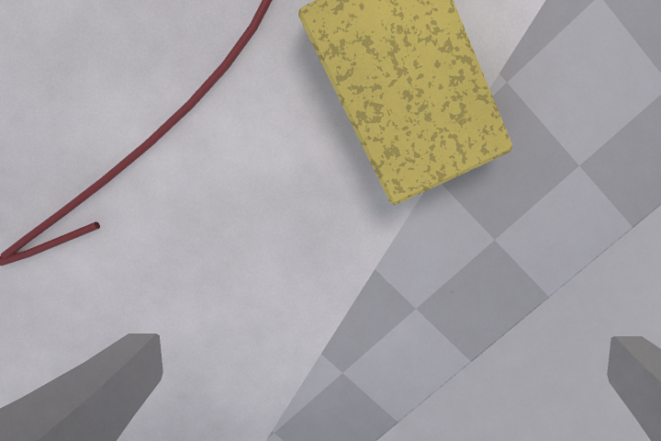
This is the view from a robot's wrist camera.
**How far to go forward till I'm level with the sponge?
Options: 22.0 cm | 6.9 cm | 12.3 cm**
12.3 cm

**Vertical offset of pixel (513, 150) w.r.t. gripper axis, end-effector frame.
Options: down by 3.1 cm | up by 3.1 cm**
up by 3.1 cm

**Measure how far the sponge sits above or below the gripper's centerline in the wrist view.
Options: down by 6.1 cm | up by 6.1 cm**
up by 6.1 cm

